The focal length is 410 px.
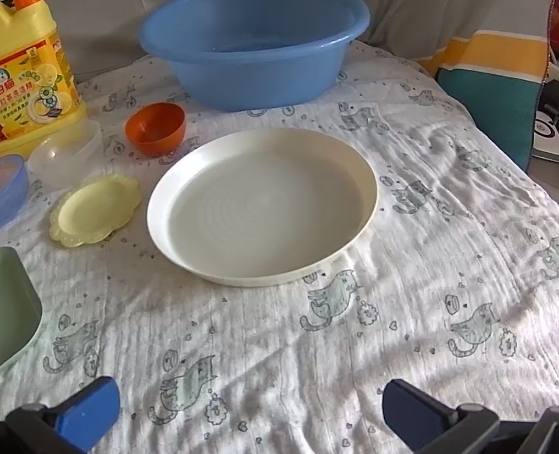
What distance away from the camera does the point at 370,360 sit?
234 mm

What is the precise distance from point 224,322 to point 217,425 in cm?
7.1

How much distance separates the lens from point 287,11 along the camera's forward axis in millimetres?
527

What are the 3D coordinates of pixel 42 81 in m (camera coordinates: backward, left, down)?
(-0.404, 0.273, -0.183)

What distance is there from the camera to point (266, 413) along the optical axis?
21.7cm

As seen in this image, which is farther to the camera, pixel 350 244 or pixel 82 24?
pixel 82 24

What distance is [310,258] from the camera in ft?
0.972

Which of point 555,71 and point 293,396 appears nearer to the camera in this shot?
point 293,396

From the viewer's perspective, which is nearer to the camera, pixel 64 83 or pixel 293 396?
pixel 293 396

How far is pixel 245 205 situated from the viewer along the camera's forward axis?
344 mm

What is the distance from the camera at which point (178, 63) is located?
1.327ft

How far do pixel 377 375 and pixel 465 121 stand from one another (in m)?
0.339

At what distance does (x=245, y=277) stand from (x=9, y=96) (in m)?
0.382

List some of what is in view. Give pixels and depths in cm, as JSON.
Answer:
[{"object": "round cream plastic plate", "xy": [262, 206], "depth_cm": 34.1}]

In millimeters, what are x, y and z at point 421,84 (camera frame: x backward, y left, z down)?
(-484, -183, -187)

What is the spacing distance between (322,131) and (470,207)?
6.70 inches

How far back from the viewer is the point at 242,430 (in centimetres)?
21.1

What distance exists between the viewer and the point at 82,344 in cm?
26.1
